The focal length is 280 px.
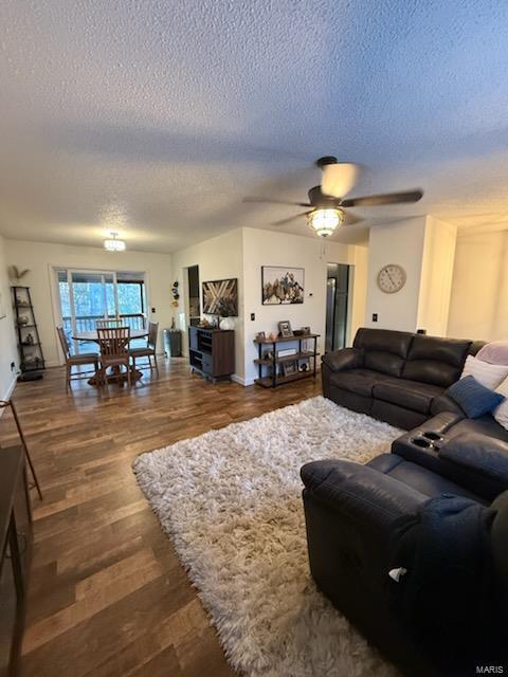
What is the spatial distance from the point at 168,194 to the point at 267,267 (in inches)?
79.1

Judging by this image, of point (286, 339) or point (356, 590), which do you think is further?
point (286, 339)

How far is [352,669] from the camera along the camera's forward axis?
3.47 feet

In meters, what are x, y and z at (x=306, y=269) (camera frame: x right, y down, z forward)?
(0.95, -1.25, 5.07)

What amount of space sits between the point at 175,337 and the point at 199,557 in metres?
5.36

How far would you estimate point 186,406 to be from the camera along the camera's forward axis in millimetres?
3652

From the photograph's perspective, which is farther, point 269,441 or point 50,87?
point 269,441

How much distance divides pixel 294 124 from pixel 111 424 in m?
3.25

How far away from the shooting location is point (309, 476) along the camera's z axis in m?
1.23

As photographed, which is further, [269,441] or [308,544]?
[269,441]

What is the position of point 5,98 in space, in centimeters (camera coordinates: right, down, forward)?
(-130, -125, 147)

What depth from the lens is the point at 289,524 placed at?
69.1 inches

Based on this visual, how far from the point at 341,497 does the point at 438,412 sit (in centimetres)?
198

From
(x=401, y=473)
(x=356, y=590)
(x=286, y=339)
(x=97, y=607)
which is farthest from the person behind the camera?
(x=286, y=339)

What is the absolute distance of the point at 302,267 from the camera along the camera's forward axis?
197 inches

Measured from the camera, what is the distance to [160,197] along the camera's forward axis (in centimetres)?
294

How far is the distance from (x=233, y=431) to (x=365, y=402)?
1553mm

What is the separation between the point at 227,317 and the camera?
4.77 meters

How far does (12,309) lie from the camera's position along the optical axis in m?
5.01

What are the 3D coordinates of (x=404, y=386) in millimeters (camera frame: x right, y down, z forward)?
(1612, 515, 2998)

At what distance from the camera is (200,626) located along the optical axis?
1.25m

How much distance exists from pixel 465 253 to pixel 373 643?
5596 millimetres

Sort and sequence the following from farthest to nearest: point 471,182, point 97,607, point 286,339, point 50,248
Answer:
point 50,248
point 286,339
point 471,182
point 97,607
